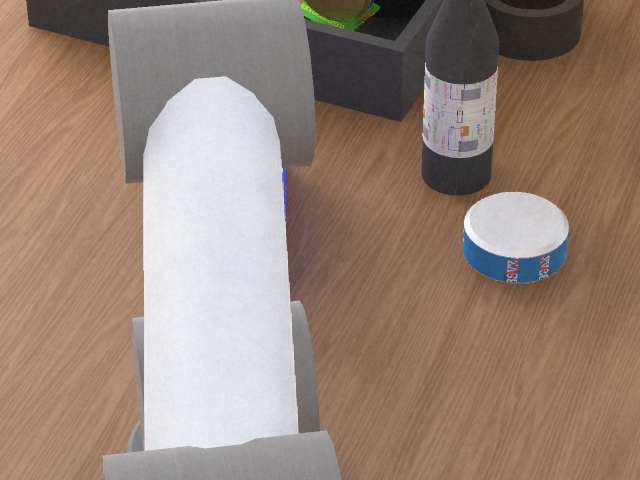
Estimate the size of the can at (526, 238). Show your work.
Real span ≈ 8.4 cm
Edges: (463, 238), (567, 238)
Apparent span = 567 − 463 = 104 px
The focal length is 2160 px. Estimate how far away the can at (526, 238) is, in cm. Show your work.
Distance from the camera = focal length × real span / apparent span = 2160 × 8.4 / 104 = 174.5 cm
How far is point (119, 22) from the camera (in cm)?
133.8
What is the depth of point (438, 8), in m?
1.938
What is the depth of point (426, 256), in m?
1.777
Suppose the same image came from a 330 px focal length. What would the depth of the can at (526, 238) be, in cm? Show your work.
Distance from the camera = focal length × real span / apparent span = 330 × 8.4 / 104 = 26.7 cm
